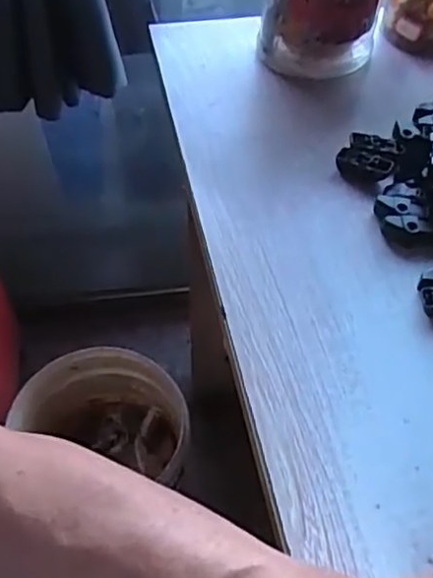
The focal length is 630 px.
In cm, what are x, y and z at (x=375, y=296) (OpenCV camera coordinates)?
(11.7, 0.6, 46.1)

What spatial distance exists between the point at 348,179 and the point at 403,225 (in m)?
0.07

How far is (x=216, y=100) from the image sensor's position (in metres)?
0.58

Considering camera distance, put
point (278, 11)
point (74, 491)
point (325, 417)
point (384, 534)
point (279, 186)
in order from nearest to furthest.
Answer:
point (74, 491) < point (384, 534) < point (325, 417) < point (279, 186) < point (278, 11)

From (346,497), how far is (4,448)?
0.639 feet

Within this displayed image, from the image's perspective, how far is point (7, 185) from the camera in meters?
1.29

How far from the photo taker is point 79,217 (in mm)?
1337

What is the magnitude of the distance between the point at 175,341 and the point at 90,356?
1.021 ft

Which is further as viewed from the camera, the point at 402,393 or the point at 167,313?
the point at 167,313

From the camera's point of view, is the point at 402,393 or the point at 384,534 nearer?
the point at 384,534

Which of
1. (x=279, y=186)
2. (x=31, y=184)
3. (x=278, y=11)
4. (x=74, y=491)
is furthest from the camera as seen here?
(x=31, y=184)

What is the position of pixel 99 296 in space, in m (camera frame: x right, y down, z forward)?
(-0.240, 0.016, 1.332)

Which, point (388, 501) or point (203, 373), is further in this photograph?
point (203, 373)

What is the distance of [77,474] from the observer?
1.098ft

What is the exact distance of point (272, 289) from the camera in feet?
1.50

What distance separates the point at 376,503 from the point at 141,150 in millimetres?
904

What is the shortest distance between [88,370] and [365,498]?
29.38 inches

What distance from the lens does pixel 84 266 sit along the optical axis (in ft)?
4.57

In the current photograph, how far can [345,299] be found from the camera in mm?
455

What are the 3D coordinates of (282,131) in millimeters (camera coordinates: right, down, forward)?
(61, -143, 572)

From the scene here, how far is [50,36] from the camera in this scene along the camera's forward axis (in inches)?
25.52

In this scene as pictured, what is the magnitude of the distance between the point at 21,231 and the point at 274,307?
3.334 ft

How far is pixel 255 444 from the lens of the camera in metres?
0.40
